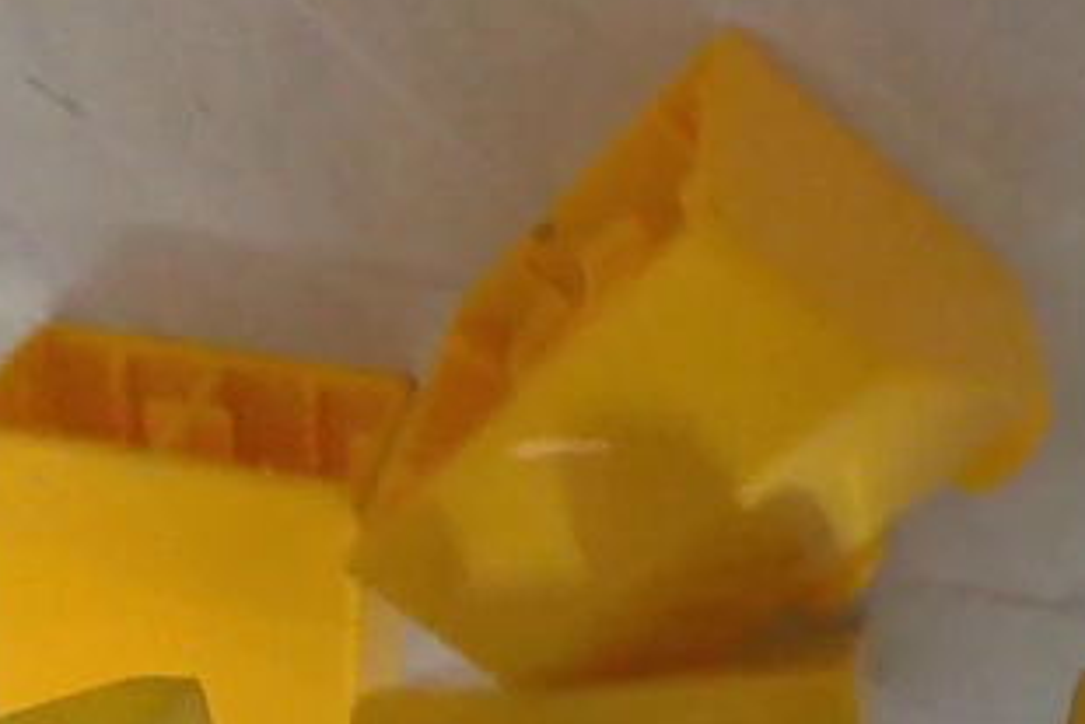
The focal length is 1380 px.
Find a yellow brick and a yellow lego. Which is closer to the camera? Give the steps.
Yellow brick: pixel (680, 414), depth ≈ 7.3 cm
Yellow lego: pixel (152, 487), depth ≈ 9.9 cm
Compare the depths: 7.3 < 9.9
Answer: yellow brick
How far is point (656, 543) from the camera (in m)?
0.077
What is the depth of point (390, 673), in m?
0.114
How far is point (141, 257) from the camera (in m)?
0.108
